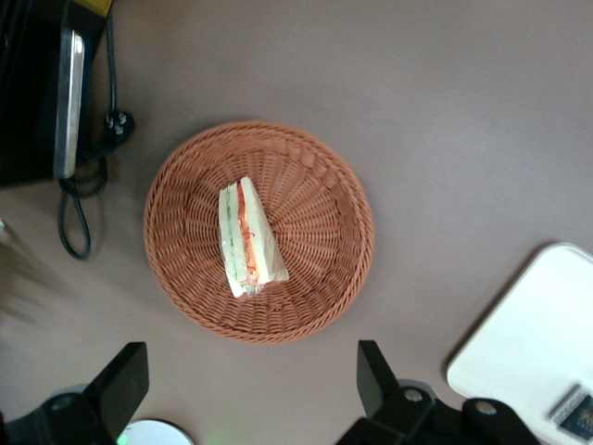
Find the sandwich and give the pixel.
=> x=249, y=238
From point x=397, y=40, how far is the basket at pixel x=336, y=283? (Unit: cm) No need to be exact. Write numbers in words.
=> Thirty-one centimetres
